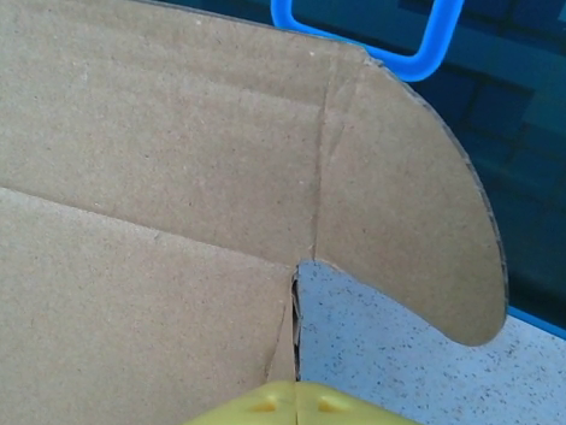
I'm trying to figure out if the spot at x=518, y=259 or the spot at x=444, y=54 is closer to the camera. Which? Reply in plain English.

Of the spot at x=518, y=259 and the spot at x=444, y=54, the camera is closer to the spot at x=444, y=54.

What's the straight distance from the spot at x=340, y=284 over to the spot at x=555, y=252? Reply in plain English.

The spot at x=555, y=252 lies at a distance from the spot at x=340, y=284 of about 163 millimeters.

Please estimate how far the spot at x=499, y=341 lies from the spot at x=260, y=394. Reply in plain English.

The spot at x=260, y=394 lies at a distance from the spot at x=499, y=341 of about 318 millimeters.

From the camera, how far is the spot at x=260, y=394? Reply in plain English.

The z-distance from the camera to the spot at x=260, y=394 is 83 millimeters.

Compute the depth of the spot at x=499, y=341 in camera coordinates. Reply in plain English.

The camera is separated from the spot at x=499, y=341 by 346 millimeters.

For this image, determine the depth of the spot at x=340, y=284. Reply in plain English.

The estimated depth of the spot at x=340, y=284 from the camera is 373 millimeters.

